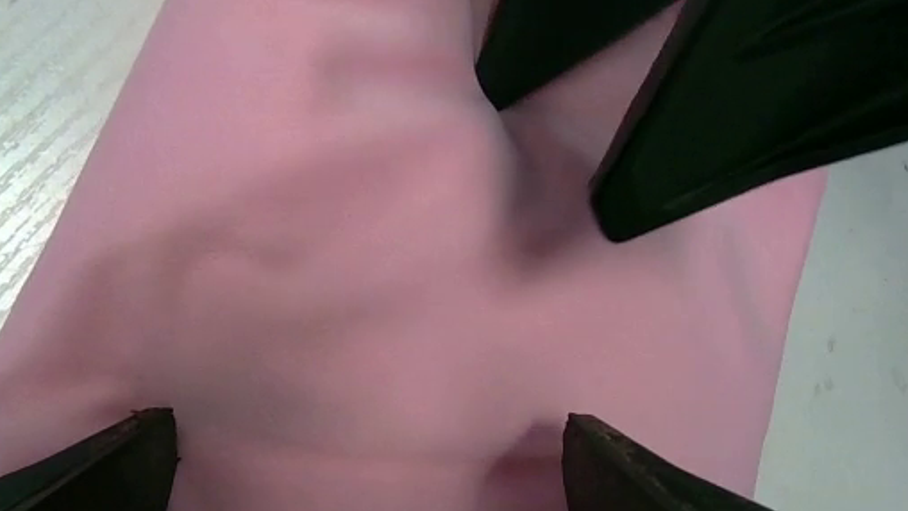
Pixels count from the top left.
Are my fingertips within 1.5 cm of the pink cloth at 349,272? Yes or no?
no
